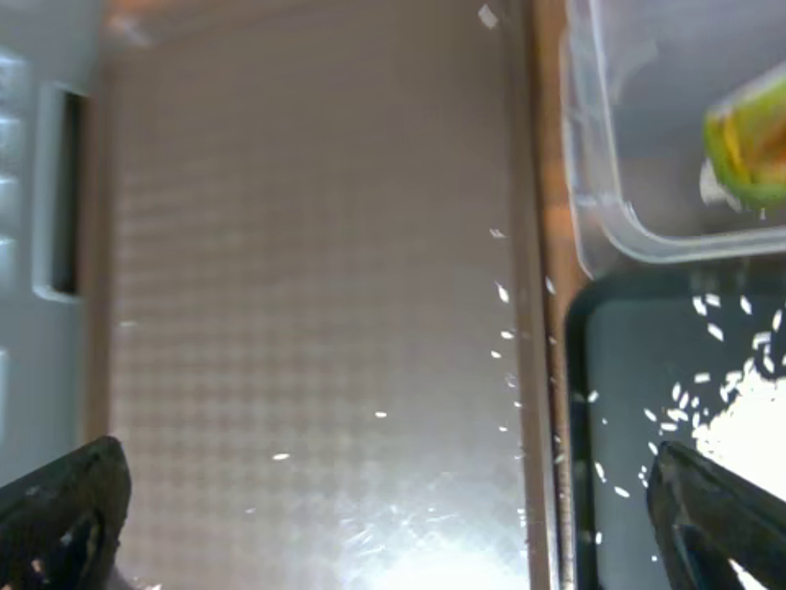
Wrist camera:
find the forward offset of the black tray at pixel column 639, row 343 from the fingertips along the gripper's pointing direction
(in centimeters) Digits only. 14.9
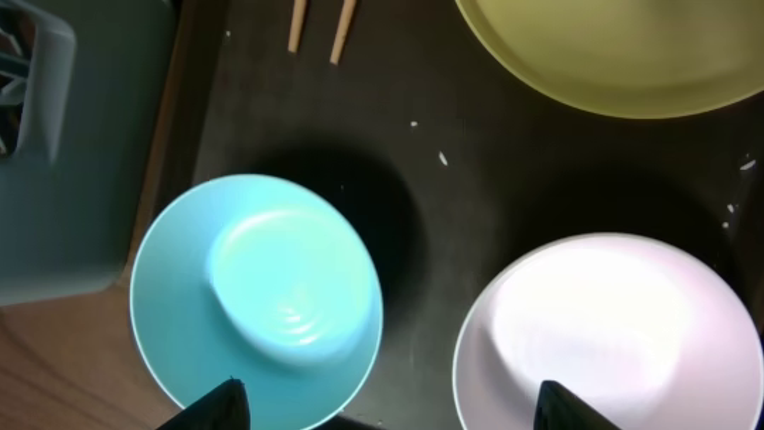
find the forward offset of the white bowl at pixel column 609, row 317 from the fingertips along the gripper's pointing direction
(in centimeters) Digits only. 11.9
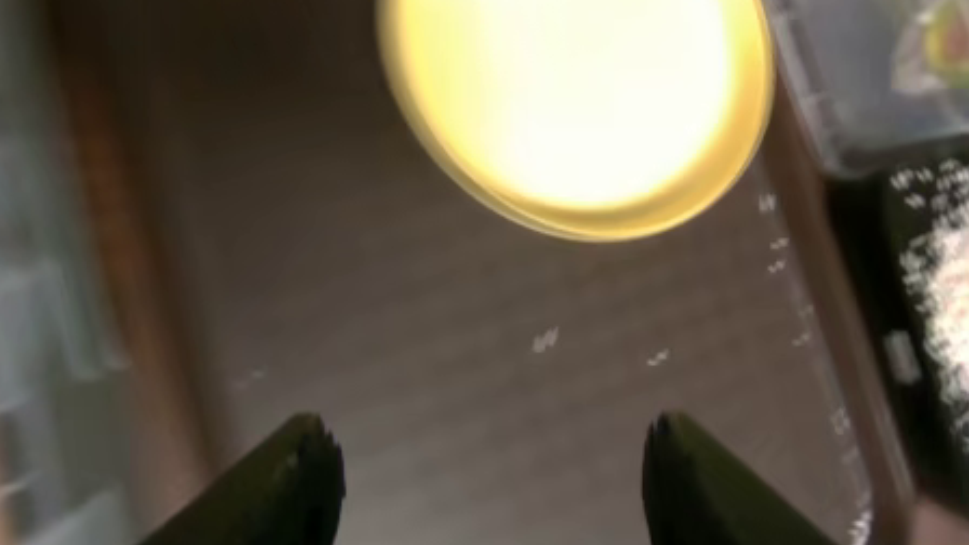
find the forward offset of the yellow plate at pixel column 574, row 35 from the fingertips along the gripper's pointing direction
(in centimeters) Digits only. 25.9
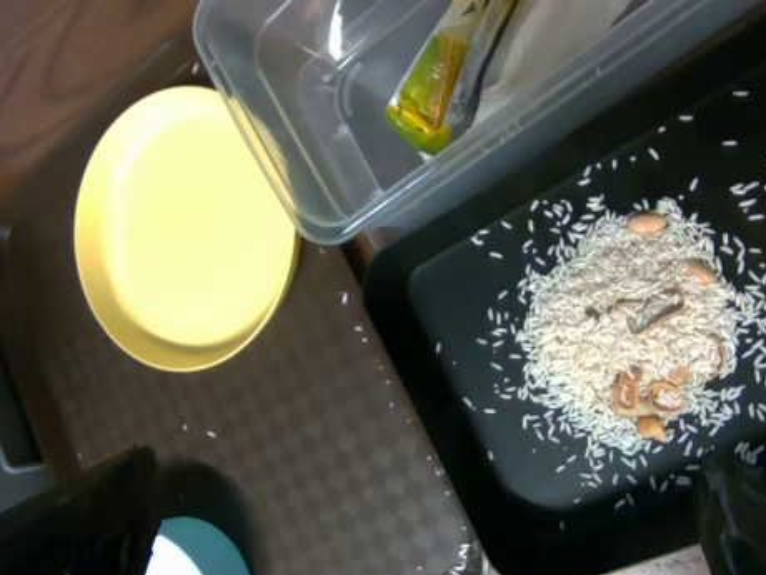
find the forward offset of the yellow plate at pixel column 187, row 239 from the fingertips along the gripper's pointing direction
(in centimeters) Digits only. 28.1
